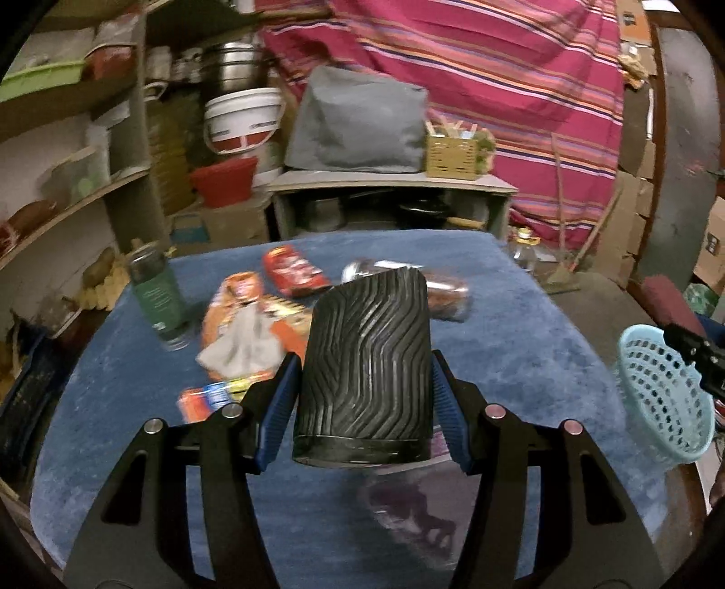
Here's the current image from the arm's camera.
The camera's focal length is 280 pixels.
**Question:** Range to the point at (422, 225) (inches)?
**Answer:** 34.4 in.

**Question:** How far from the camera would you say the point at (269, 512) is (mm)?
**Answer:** 152 mm.

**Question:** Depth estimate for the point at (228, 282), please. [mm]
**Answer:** 326 mm.

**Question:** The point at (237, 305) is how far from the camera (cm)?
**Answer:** 31.1 cm.

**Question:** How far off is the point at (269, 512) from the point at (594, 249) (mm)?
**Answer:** 1923 mm.

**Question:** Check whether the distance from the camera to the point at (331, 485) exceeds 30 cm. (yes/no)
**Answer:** No.

